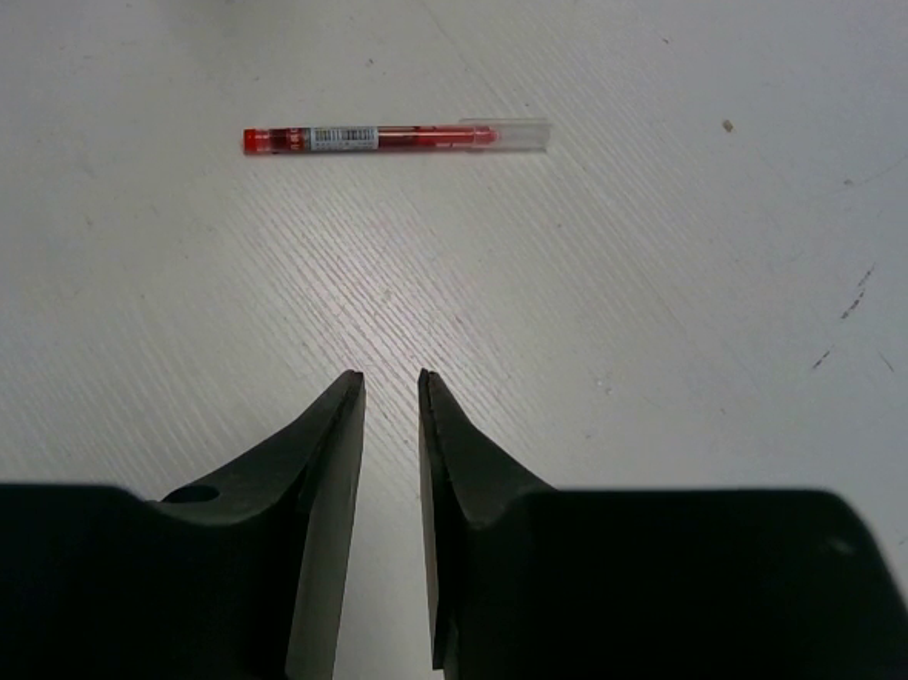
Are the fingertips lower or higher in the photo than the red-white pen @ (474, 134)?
lower

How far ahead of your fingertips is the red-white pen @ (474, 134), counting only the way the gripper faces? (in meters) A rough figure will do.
0.16

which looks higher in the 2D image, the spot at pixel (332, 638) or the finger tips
the finger tips

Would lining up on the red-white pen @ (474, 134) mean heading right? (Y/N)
Y

